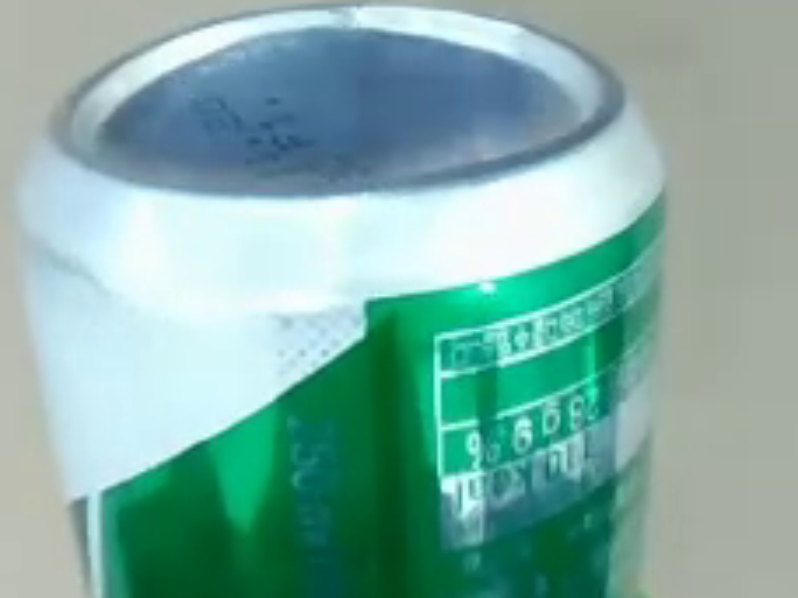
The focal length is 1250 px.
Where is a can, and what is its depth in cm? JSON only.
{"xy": [348, 239], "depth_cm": 7.6}
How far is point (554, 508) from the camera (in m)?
0.088
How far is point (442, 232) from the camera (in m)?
0.077
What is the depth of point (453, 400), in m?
0.080
